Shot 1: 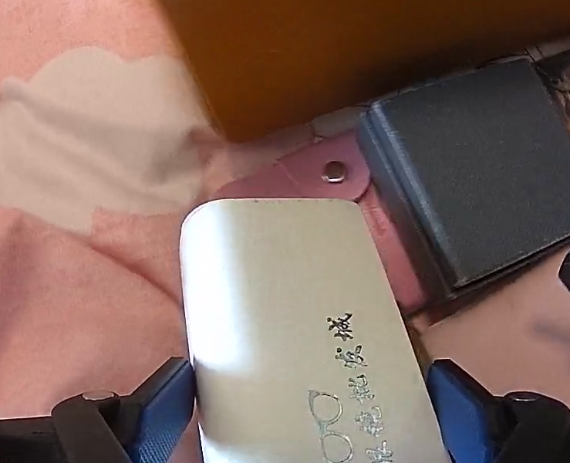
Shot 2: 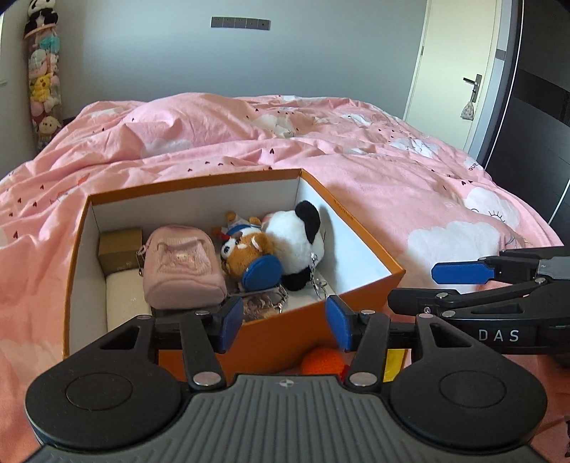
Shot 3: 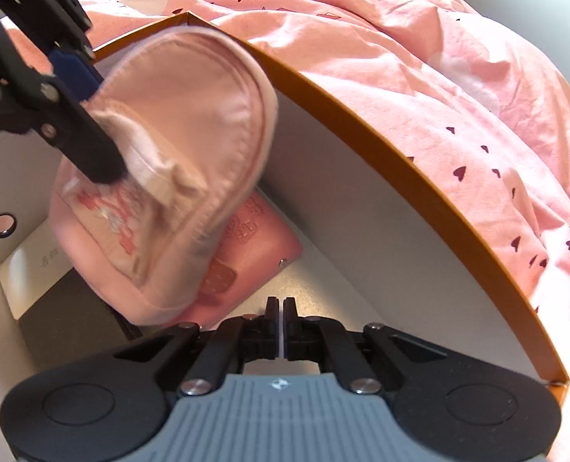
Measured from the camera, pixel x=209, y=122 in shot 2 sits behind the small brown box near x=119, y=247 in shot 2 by 33.3 cm.
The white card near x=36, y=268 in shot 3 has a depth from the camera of 14.0 cm.
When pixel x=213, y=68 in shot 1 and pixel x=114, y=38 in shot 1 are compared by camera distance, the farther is pixel x=114, y=38 in shot 1.
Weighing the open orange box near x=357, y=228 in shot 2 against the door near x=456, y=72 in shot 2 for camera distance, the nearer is the open orange box.
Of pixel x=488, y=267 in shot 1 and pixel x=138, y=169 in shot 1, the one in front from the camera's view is pixel x=488, y=267 in shot 1.
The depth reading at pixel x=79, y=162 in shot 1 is 23.2 cm.
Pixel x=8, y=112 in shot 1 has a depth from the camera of 24.5 cm.
